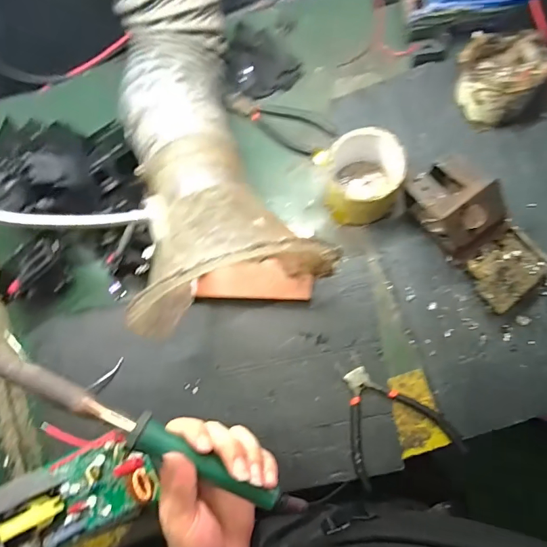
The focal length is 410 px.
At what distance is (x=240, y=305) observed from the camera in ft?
1.619

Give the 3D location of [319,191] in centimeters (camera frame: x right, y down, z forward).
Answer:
(5.8, -10.0, 52.8)

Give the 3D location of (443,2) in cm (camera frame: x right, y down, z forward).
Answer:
(19.0, -29.6, 48.7)

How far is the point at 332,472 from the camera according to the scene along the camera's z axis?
1.420 feet

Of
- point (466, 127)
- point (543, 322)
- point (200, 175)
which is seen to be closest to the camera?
point (200, 175)

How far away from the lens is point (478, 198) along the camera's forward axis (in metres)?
0.418

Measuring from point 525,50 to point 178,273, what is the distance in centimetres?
47.4

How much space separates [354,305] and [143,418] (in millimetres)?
274

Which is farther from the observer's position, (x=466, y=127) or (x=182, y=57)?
(x=466, y=127)

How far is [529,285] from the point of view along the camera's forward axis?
0.442 metres

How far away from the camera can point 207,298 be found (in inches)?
19.55

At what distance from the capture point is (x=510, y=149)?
0.506 m

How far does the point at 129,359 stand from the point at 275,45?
42.3 cm

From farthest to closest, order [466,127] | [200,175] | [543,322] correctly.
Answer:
[466,127]
[543,322]
[200,175]

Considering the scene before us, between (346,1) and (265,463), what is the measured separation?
582 millimetres

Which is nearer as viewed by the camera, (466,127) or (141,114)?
(141,114)

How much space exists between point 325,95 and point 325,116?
3.1 centimetres

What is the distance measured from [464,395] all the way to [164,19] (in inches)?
20.24

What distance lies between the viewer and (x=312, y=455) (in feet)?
1.454

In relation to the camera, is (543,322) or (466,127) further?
(466,127)

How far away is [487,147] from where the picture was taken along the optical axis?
1.677 feet

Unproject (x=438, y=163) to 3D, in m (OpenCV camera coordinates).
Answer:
(0.181, -0.117, 0.458)

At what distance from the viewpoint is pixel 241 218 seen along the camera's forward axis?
368mm
